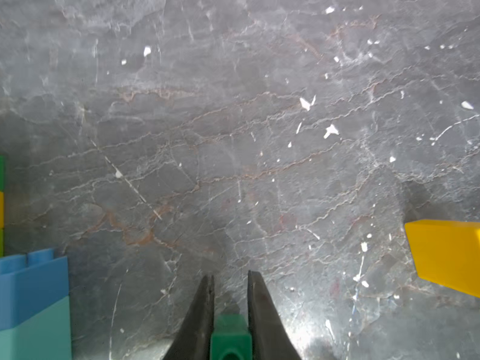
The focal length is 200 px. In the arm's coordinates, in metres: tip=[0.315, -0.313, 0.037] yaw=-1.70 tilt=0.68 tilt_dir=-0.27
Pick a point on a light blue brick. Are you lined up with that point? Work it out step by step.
Light blue brick: pixel (27, 332)
Where the gripper would land, going straight down: (227, 275)
Gap right in the picture ≈ -0.085 m
Gap up in the picture ≈ -0.013 m
Picture right, in the arm's axes = (cos(yaw), sin(yaw)) = (cos(-1.70), sin(-1.70)) = (-0.129, -0.992)
Picture up, in the arm's axes = (-sin(yaw), cos(yaw)) = (0.992, -0.129)
Move = gap right × picture right + gap up × picture up = -0.085 × (-0.129, -0.992) + (-0.013) × (0.992, -0.129) = (-0.002, 0.086) m
New position = tip + move = (0.315, -0.313) + (-0.002, 0.086) = (0.313, -0.227) m
Length of the move = √((-0.002)² + 0.086²) = 0.086 m
Lined up (within 0.02 m)? 0.086 ≥ 0.02, so no
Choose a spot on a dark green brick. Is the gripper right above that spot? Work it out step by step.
Dark green brick: pixel (230, 342)
Where the gripper would land, going straight down: (227, 275)
Gap right in the picture ≈ -0.004 m
Gap up in the picture ≈ -0.007 m
Picture right, in the arm's axes = (cos(yaw), sin(yaw)) = (cos(-1.70), sin(-1.70)) = (-0.129, -0.992)
Picture up, in the arm's axes = (-sin(yaw), cos(yaw)) = (0.992, -0.129)
Move = gap right × picture right + gap up × picture up = -0.004 × (-0.129, -0.992) + (-0.007) × (0.992, -0.129) = (-0.006, 0.005) m
New position = tip + move = (0.315, -0.313) + (-0.006, 0.005) = (0.309, -0.308) m
Length of the move = √((-0.006)² + 0.005²) = 0.008 m
Lined up (within 0.02 m)? 0.008 < 0.02, so yes
